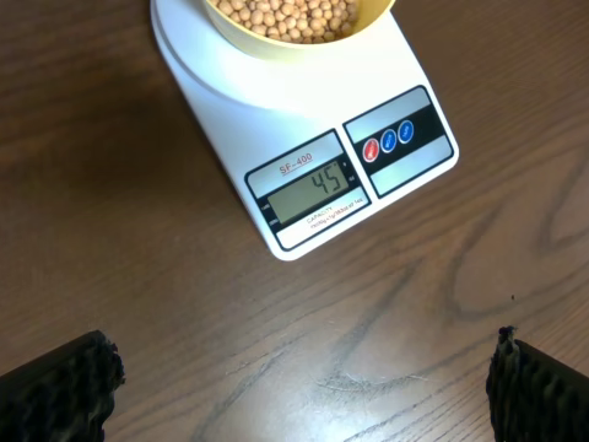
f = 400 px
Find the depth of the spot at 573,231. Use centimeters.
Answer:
30cm, roughly.
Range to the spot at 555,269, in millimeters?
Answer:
I'd estimate 298mm.
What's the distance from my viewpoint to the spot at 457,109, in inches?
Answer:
Approximately 12in.
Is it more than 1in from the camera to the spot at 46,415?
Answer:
Yes
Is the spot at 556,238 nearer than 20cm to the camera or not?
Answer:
No
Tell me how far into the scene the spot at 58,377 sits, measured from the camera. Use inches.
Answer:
Estimated at 3in.
